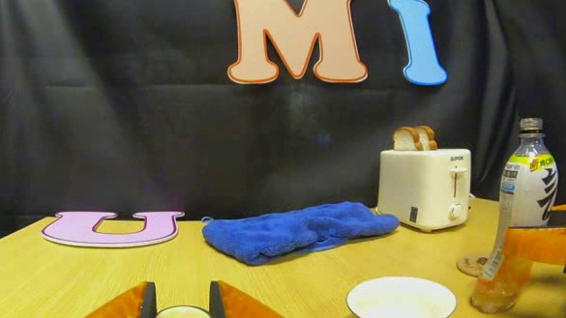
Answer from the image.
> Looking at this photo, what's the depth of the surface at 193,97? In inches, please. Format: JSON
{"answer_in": 27.7}
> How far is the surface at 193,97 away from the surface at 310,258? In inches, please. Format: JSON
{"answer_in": 19.5}
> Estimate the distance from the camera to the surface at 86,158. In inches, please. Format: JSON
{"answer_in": 25.1}
